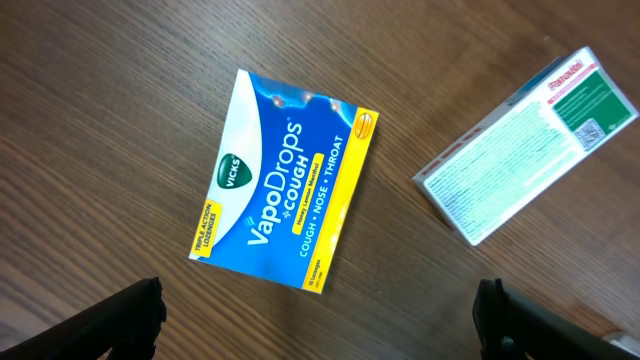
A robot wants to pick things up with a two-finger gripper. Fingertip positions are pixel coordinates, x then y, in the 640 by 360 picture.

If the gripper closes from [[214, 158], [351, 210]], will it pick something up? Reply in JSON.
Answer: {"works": true}

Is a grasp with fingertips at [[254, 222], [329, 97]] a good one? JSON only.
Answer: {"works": false, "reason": "finger_hits_object"}

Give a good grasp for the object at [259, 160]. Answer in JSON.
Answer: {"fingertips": [[215, 157], [354, 200]]}

